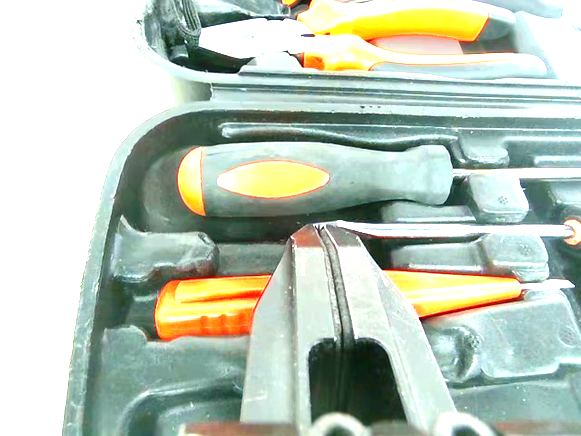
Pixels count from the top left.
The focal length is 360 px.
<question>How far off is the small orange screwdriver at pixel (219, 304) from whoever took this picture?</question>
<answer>9.3 cm.</answer>
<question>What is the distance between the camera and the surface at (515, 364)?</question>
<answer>9.3 cm.</answer>
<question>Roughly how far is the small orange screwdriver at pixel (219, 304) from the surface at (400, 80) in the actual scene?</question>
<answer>9.9 cm.</answer>
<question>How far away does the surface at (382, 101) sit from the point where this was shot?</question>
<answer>12.7 cm.</answer>
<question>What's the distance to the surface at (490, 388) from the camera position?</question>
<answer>9.8 cm.</answer>
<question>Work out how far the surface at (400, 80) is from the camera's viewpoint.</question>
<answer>12.9 cm.</answer>
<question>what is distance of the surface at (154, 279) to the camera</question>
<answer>9.7 cm.</answer>
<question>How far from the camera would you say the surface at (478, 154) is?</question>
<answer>12.6 cm.</answer>
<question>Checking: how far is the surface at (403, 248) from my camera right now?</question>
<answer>11.1 cm.</answer>
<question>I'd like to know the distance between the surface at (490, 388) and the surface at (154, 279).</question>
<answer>9.6 cm.</answer>
